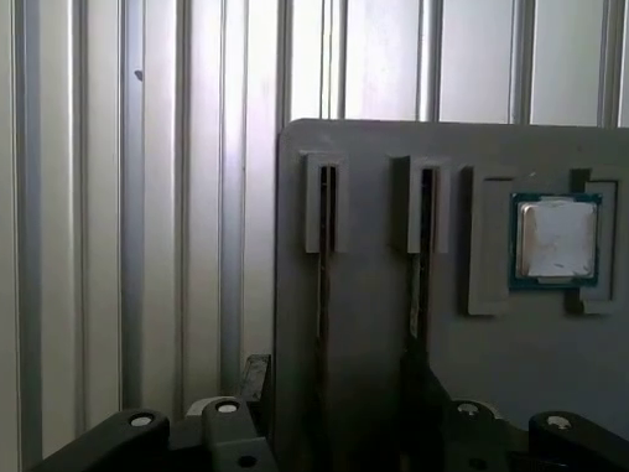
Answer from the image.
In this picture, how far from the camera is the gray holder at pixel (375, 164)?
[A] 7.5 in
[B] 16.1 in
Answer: [A]
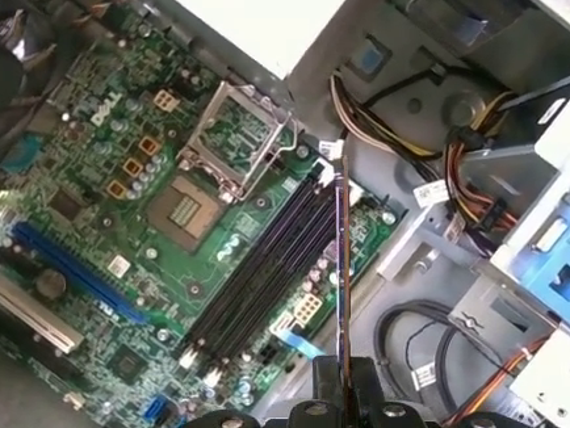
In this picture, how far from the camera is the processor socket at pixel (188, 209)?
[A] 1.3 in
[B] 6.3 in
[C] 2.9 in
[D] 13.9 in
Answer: [D]
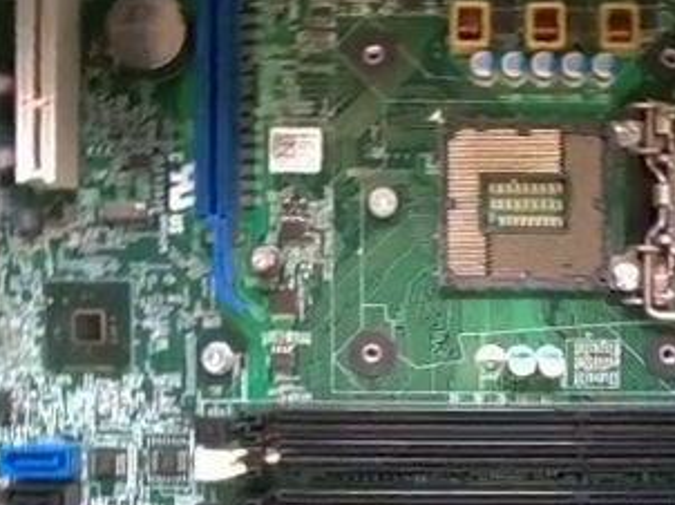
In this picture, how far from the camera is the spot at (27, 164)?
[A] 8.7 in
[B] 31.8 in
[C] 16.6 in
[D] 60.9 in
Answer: [A]
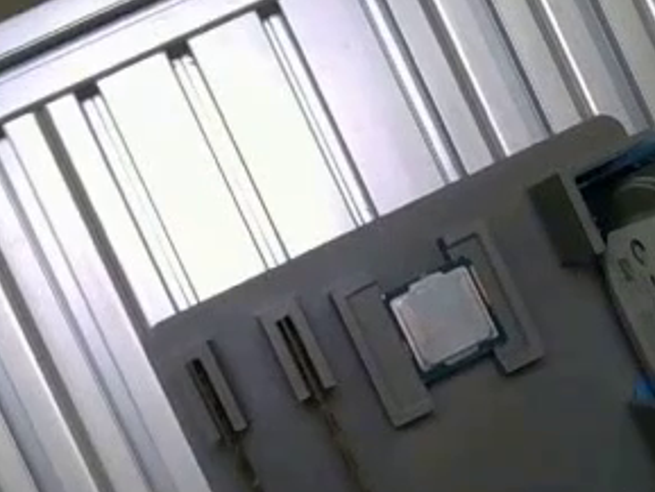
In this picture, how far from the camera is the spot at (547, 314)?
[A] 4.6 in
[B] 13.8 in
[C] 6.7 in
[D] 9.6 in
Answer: [B]
